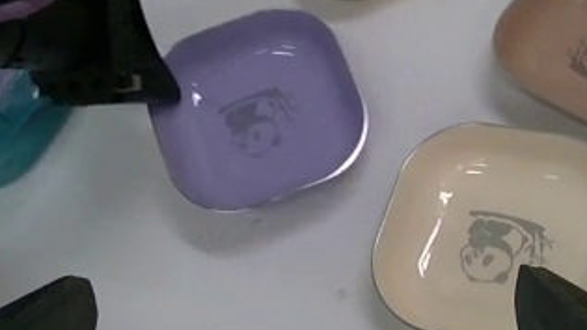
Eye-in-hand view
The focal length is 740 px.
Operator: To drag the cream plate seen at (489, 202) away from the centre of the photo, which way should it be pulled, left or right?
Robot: right
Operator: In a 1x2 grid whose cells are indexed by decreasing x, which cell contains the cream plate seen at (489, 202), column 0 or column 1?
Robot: column 0
